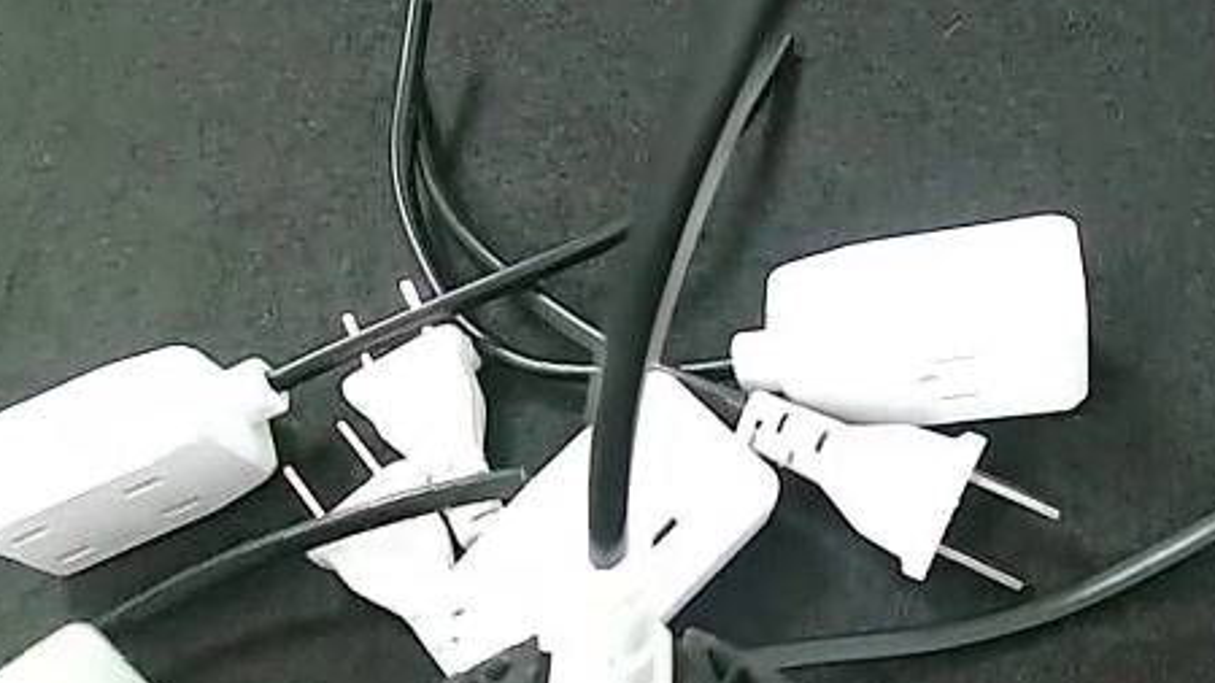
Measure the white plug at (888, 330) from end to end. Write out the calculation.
Physical size ≈ 5.4 cm
Edges: (734, 346), (1086, 310)
Size in pixels = √((1086 - 734)² + (346 - 310)²) = 354 px
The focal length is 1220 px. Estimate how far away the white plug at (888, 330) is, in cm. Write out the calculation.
Depth = focal length × physical size / size in pixels = 1220 × 5.4 / 354 = 18.6 cm
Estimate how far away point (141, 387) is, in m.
0.204
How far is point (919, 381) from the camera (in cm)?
18.8
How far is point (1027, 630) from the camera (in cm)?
18.8
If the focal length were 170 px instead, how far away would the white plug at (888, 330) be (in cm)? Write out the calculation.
Depth = focal length × physical size / size in pixels = 170 × 5.4 / 354 = 2.6 cm
